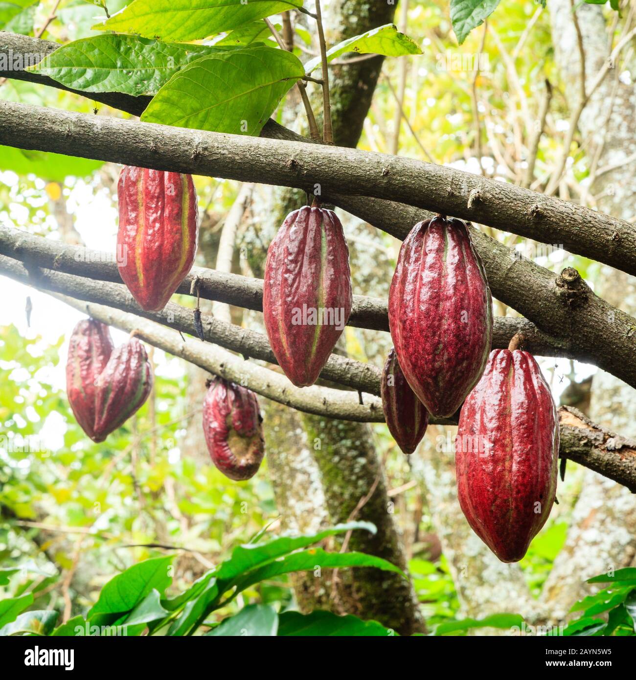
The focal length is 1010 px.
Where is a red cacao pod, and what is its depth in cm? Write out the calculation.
Pixel: (508, 453)
Opposite edges: (504, 559), (514, 350)
Apparent span = √((514 - 504)² + (559 - 350)²) = 209 px
Physical span ≈ 18.0 cm
Distance = focal length · physical span / apparent span = 1010 · 18.0 / 209 = 87.0 cm
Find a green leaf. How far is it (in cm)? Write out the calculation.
Pixel: (119, 62)
Opposite edges: (27, 69), (231, 48)
Apparent span = √((231 - 27)² + (69 - 48)²) = 205 px
Physical span ≈ 17.8 cm
Distance = focal length · physical span / apparent span = 1010 · 17.8 / 205 = 87.7 cm
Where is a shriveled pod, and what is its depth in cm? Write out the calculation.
Pixel: (402, 407)
Opposite edges: (388, 353), (413, 451)
Apparent span = √((413 - 388)² + (451 - 353)²) = 101 px
Physical span ≈ 10.2 cm
Distance = focal length · physical span / apparent span = 1010 · 10.2 / 101 = 102.0 cm
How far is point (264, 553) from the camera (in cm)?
119.4
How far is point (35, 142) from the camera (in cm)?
79.5
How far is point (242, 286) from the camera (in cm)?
107.9
